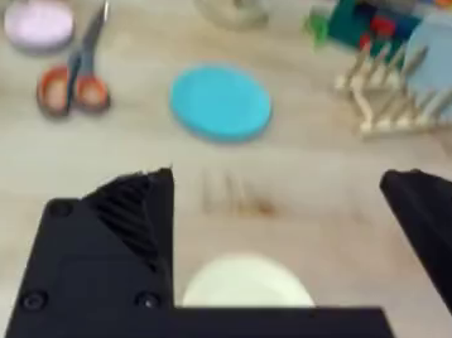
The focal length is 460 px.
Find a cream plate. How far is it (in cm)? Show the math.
Position in the image: (245, 285)
Edges: (190, 279), (299, 279)
Size in the image = 299 - 190 = 109 px
Physical size ≈ 9.8 cm
Distance = focal length × physical size / size in the image = 460 × 9.8 / 109 = 41.4 cm
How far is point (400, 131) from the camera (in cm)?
52.9
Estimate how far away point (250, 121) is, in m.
0.505
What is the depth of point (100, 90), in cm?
50.4
